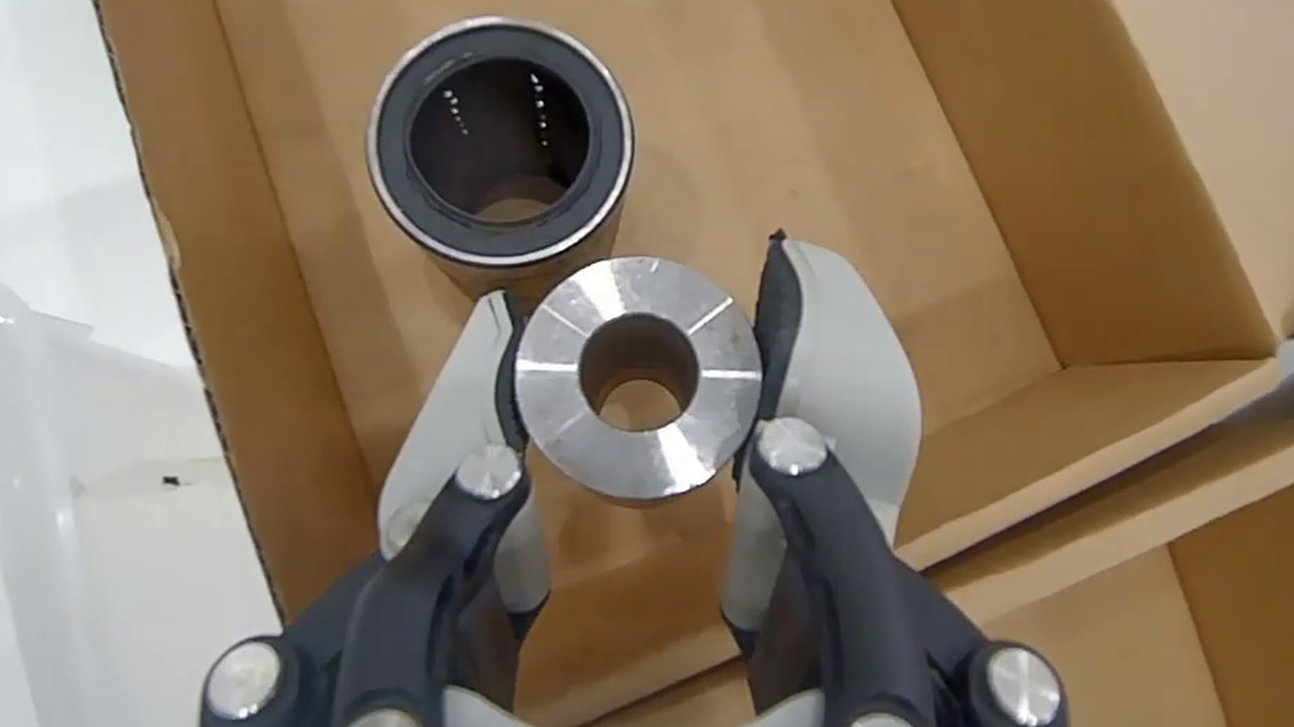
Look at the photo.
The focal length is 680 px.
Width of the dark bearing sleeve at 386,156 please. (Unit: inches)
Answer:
2.0 in.
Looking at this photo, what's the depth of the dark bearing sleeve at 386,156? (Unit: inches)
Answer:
5.0 in.
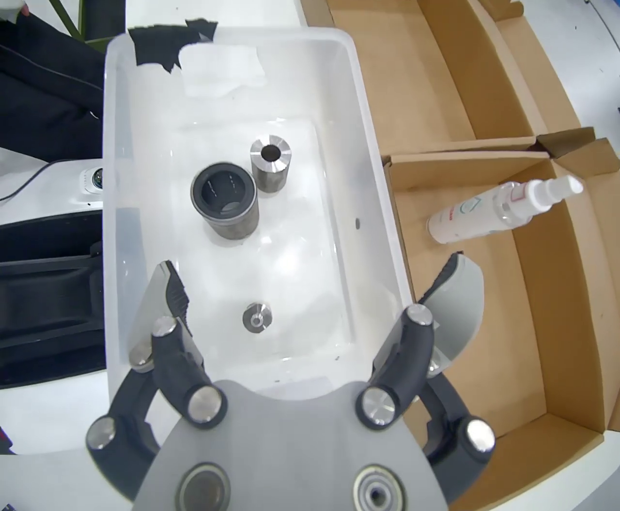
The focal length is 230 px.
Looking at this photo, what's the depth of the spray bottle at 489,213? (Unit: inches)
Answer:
7.7 in.
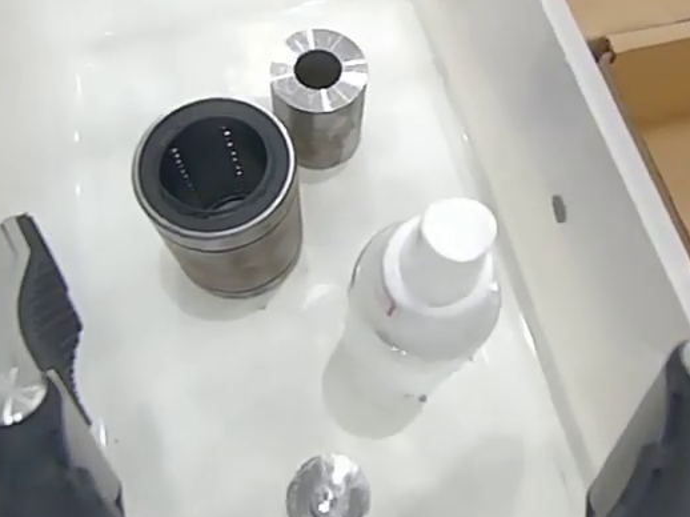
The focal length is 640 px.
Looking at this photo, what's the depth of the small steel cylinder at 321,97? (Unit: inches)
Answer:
9.4 in.
